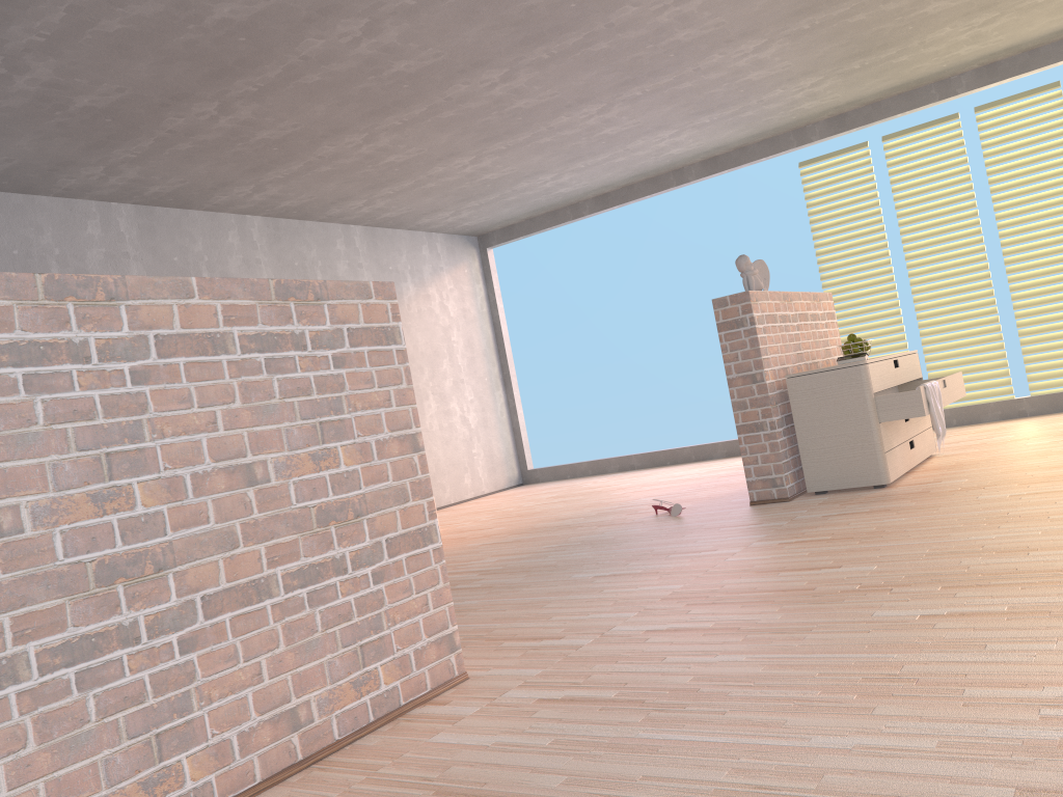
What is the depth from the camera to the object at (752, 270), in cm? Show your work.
Opposite edges: (745, 254), (745, 291)
Physical size parallel to the image plane ~ 19.4 cm
Size in the image = 291 - 254 = 37 px
Focal length ~ 920 px
Depth = focal length * physical size / size in the image = 920 * 19.4 / 37 = 482.4 cm
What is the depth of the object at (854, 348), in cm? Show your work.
Opposite edges: (841, 351), (870, 345)
Physical size parallel to the image plane ~ 16.4 cm
Size in the image = sqrt((870 - 841)**2 + (351 - 345)**2) = 30 px
Depth = focal length * physical size / size in the image = 920 * 16.4 / 30 = 502.9 cm
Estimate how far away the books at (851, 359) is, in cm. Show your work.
Opposite edges: (836, 362), (869, 357)
Physical size parallel to the image plane ~ 17.2 cm
Size in the image = sqrt((869 - 836)**2 + (362 - 357)**2) = 33 px
Depth = focal length * physical size / size in the image = 920 * 17.2 / 33 = 479.5 cm
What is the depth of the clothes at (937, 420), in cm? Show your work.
Opposite edges: (924, 383), (941, 450)
Physical size parallel to the image plane ~ 33.7 cm
Size in the image = sqrt((941 - 924)**2 + (450 - 383)**2) = 69 px
Depth = focal length * physical size / size in the image = 920 * 33.7 / 69 = 449.3 cm
